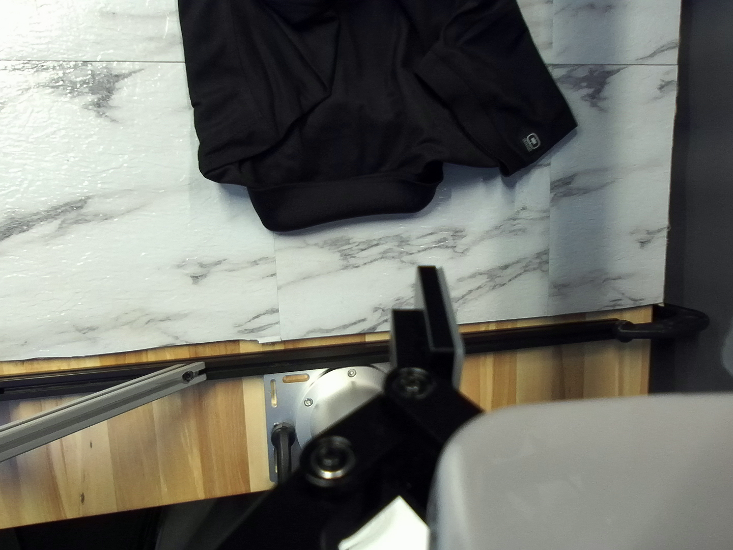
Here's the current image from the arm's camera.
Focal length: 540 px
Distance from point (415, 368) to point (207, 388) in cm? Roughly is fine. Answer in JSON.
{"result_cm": 49}

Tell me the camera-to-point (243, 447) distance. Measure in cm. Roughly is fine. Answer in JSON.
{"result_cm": 57}

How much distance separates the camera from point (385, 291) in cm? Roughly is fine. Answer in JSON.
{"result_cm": 57}

